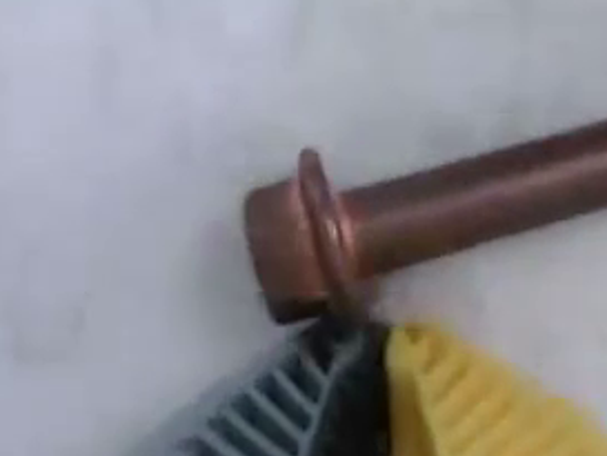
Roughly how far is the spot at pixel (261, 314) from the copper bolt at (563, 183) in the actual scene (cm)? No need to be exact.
4 centimetres.
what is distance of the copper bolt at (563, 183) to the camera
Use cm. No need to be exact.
12 centimetres.
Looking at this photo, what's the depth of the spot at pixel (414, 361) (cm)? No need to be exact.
12 centimetres.
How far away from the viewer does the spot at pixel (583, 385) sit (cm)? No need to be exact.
13 centimetres.
